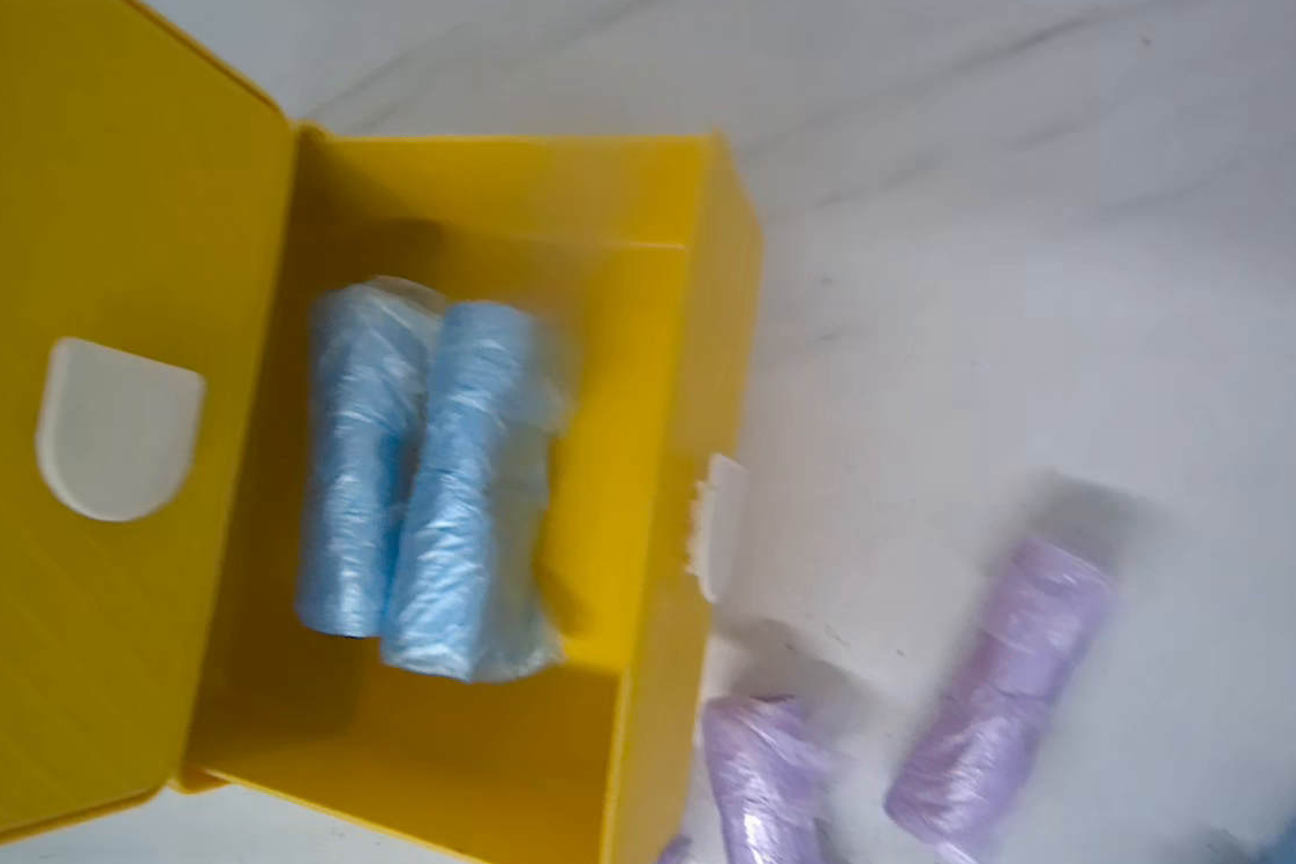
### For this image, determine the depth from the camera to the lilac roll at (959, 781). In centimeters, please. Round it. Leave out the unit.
26

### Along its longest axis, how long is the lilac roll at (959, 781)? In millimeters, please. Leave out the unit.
101

